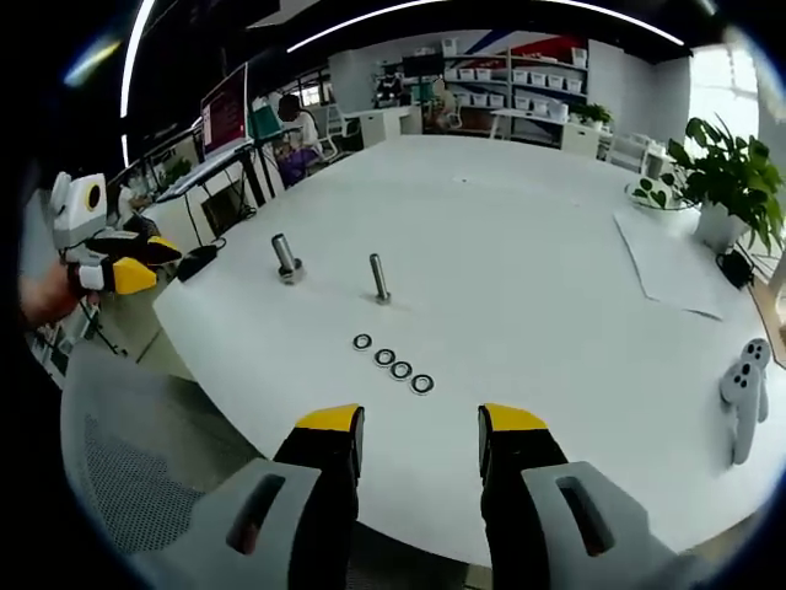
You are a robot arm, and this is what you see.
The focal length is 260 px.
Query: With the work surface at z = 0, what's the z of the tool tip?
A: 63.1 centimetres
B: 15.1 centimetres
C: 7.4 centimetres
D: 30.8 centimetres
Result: C: 7.4 centimetres
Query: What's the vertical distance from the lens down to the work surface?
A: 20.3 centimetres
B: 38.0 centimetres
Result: A: 20.3 centimetres
